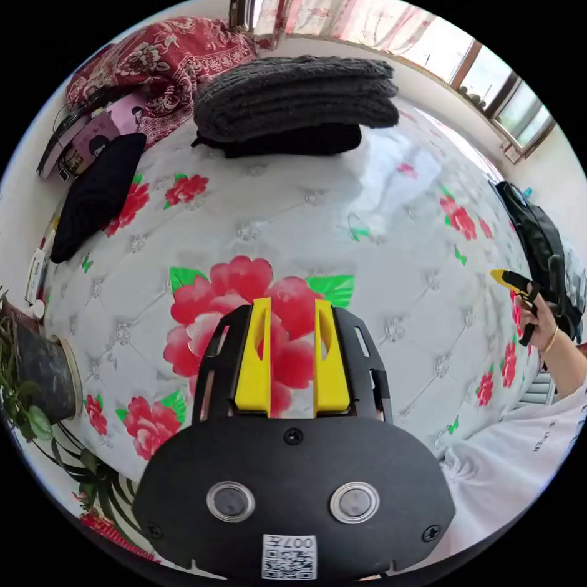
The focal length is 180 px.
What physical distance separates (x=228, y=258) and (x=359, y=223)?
20.4cm

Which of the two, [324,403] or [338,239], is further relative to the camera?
[338,239]

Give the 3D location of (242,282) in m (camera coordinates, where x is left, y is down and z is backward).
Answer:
(0.063, -0.014, -0.214)

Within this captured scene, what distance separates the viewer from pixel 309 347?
199 mm

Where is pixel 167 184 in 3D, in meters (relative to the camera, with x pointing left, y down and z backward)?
(0.244, -0.212, -0.250)

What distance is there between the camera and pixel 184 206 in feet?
0.785

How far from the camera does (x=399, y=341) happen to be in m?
0.209

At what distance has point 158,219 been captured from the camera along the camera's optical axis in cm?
23.1

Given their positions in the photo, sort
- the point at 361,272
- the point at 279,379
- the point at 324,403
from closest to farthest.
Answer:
1. the point at 324,403
2. the point at 279,379
3. the point at 361,272

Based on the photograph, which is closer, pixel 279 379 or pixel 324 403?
pixel 324 403

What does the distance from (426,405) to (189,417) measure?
0.341m

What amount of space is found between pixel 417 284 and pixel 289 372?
0.230 m

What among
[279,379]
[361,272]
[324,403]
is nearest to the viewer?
[324,403]

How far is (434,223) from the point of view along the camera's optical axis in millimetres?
279

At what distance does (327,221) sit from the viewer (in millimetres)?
248

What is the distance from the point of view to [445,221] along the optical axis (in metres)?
0.287

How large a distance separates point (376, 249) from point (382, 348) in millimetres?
144

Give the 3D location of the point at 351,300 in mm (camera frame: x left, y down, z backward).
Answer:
(-75, 8, -218)

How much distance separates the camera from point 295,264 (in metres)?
0.225

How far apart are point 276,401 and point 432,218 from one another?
43.5 cm

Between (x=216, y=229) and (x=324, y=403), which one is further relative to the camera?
(x=216, y=229)

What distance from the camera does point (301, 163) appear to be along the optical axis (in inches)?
11.12

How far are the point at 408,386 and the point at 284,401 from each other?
0.567 ft
